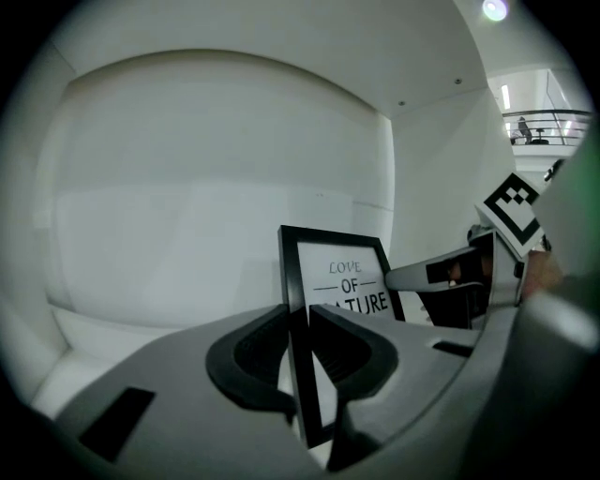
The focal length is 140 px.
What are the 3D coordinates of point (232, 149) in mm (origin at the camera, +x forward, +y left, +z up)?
(155, 85, 115)

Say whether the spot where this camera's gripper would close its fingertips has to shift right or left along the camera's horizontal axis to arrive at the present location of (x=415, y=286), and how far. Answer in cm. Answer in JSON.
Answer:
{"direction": "right", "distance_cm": 10.6}

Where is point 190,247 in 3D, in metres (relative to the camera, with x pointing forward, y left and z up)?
(0.151, 0.134, -0.011)

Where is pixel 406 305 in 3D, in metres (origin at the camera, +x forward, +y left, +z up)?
(0.242, -0.228, -0.141)

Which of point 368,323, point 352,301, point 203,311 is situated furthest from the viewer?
point 203,311

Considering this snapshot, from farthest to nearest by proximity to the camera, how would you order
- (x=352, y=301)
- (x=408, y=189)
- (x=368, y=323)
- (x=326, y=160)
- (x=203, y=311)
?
(x=408, y=189) → (x=326, y=160) → (x=203, y=311) → (x=352, y=301) → (x=368, y=323)

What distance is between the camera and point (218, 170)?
0.154 m

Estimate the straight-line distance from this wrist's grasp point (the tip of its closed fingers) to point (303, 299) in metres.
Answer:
0.006

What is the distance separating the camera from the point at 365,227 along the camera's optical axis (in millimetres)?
260

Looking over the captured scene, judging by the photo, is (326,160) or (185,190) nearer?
(185,190)

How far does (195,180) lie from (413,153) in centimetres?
38.6

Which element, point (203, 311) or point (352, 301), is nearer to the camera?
point (352, 301)

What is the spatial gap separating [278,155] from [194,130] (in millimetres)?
119

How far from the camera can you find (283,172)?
188mm

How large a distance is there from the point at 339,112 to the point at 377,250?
255 mm

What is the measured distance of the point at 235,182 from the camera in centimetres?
16.5

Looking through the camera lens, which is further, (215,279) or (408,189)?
(408,189)

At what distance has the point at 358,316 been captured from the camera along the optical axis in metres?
0.079

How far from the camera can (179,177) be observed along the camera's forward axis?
5.31 inches

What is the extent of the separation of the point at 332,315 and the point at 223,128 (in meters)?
0.235

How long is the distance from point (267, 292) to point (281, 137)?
0.743 ft

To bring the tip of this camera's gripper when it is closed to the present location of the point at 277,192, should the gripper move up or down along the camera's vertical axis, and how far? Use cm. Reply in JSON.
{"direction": "up", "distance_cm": 11.7}

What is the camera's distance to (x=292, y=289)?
11.4cm

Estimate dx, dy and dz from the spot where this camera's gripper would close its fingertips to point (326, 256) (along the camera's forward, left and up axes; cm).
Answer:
(2.7, -1.9, 3.6)

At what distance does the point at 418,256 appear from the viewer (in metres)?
0.229

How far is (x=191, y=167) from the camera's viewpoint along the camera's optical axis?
5.47 inches

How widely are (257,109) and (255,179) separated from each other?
0.108 metres
